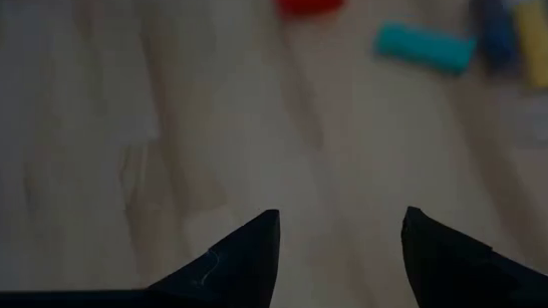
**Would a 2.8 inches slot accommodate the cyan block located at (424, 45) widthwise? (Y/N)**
Y

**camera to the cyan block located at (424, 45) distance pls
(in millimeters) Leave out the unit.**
270

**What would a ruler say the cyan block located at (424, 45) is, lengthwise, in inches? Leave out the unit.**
3.1

